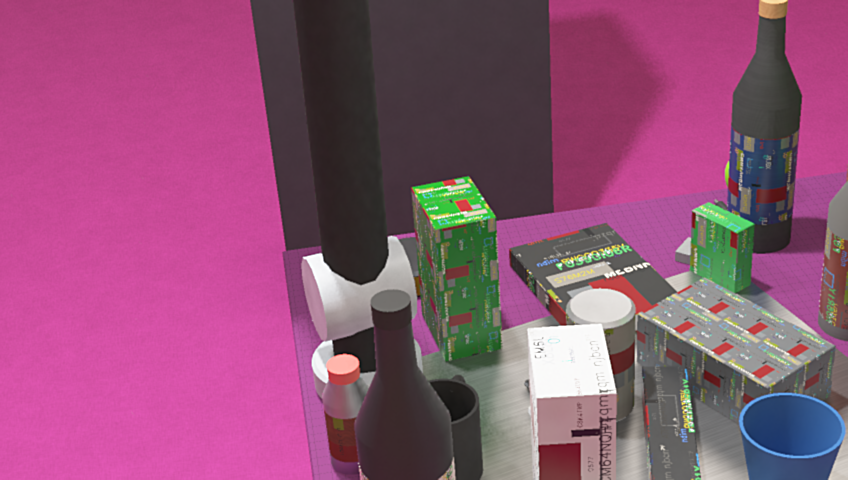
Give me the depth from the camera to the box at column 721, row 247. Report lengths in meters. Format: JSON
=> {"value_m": 1.50}
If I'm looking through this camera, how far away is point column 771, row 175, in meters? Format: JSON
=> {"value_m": 1.53}
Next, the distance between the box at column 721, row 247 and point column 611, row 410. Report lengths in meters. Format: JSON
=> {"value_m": 0.45}
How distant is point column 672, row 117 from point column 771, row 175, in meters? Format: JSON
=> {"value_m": 2.17}
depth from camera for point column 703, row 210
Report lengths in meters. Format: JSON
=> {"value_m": 1.52}
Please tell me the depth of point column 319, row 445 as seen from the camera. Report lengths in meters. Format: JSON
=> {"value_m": 1.34}
